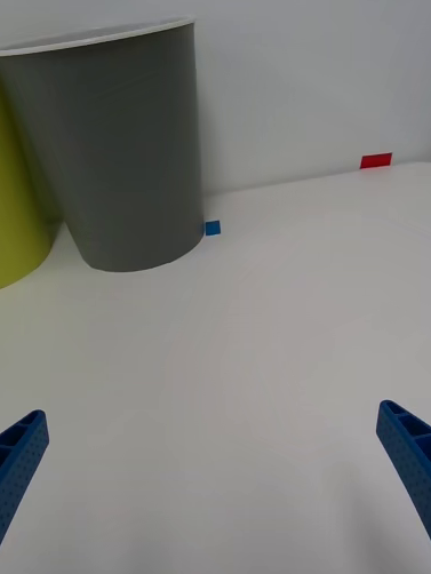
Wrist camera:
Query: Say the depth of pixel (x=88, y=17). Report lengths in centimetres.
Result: 53.7 centimetres
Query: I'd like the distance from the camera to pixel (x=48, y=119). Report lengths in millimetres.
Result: 425 millimetres
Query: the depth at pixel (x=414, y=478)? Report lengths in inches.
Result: 4.9 inches
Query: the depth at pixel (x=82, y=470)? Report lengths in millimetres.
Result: 311 millimetres
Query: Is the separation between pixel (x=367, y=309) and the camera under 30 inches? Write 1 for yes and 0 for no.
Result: 1
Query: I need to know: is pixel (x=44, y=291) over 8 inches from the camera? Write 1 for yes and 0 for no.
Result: 1
